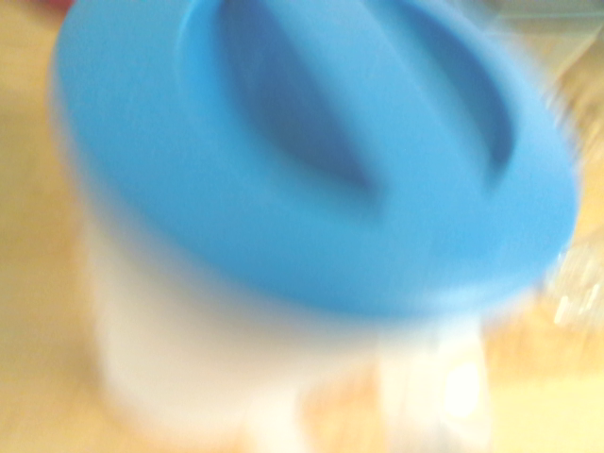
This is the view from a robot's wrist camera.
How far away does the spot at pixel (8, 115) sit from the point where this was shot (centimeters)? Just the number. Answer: 32.4
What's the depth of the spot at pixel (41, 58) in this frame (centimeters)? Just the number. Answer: 34.6
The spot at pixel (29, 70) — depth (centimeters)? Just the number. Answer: 34.1
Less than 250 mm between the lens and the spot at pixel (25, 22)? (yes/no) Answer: no
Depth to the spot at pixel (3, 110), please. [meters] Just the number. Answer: 0.324
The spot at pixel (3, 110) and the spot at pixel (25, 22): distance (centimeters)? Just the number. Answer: 6.8
